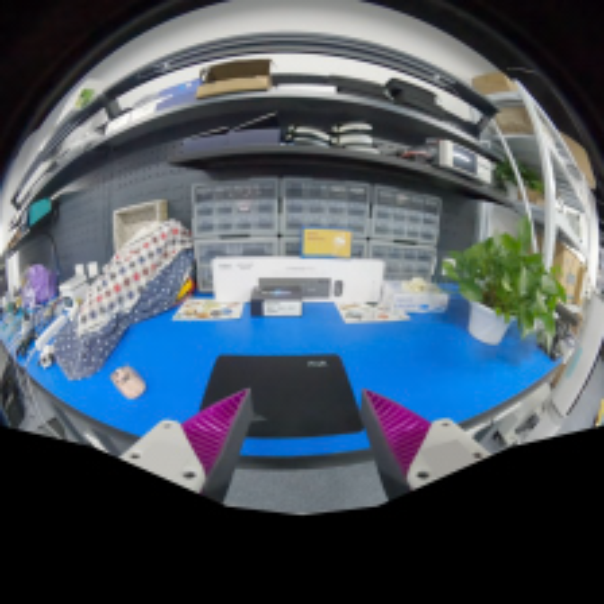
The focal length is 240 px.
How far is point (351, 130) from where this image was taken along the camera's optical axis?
57.7 centimetres

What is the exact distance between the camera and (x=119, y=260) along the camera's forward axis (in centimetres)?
62.3

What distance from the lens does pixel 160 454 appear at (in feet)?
0.216

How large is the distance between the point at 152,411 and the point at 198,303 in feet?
1.496

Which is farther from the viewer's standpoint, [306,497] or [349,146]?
[306,497]

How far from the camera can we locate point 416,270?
32.05 inches

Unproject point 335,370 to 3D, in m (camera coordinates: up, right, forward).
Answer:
(-0.137, 0.066, 0.451)

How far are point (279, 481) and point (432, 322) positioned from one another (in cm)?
98.4

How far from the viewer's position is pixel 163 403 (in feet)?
1.098

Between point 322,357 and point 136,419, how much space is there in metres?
0.395

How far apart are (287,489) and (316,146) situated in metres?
1.327

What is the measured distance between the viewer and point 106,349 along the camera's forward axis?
412 millimetres

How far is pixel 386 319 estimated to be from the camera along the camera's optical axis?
0.662m

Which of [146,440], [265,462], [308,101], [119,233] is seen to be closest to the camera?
[146,440]

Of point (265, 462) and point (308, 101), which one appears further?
point (308, 101)

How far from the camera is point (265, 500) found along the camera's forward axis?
30.38 inches

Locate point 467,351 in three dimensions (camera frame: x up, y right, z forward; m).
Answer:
(-0.132, 0.432, 0.494)

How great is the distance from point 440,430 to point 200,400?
38.1 cm

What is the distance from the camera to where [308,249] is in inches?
27.11

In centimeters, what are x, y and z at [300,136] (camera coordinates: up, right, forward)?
(48.8, -0.6, 57.3)

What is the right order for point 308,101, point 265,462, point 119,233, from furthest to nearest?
point 119,233
point 308,101
point 265,462

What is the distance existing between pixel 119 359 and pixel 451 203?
1.327 m
